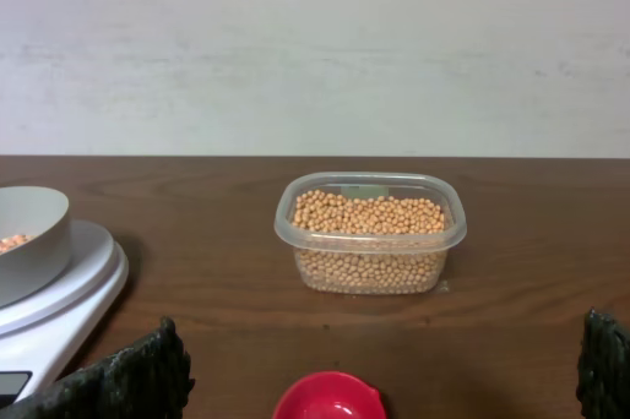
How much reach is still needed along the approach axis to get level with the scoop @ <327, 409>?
9.8 cm

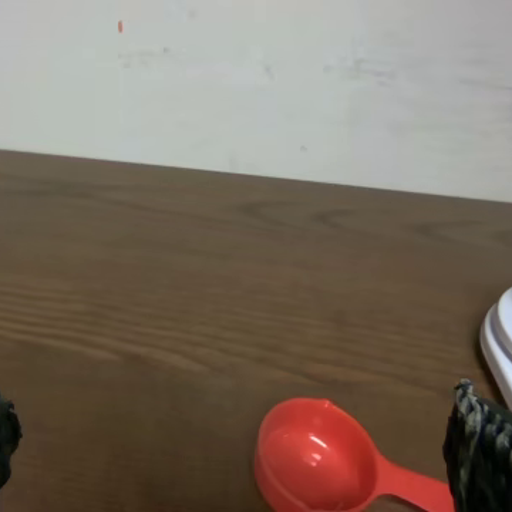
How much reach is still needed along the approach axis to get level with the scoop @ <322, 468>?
10.4 cm

